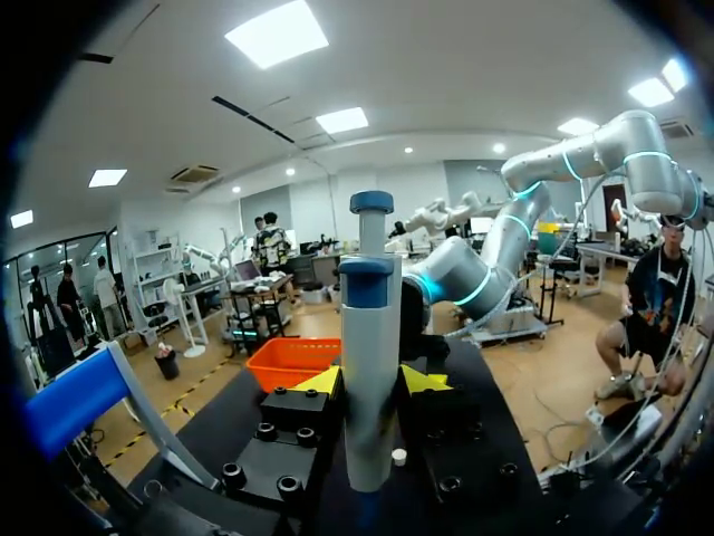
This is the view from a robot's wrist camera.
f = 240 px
Q1. What distance separates the orange bin near (292,360) from the camera (cm)? Answer in a sentence.
A1. The camera is separated from the orange bin near (292,360) by 62 cm.

Q2. Distance, the pipette near (368,370) to the orange bin near (292,360) (cm)? Answer in a sentence.
A2. In the real scene, the pipette near (368,370) and the orange bin near (292,360) are separated by 59 cm, point to point.

Q3. i need the depth for the pipette near (368,370)
In cm, please. Answer in a sentence.
A3. From where the picture was taken, the pipette near (368,370) is about 10 cm away.

Q4. Depth of point (325,334) from the viewer (cm)? Tell me briefly.
A4. Looking through the camera, point (325,334) is about 265 cm away.

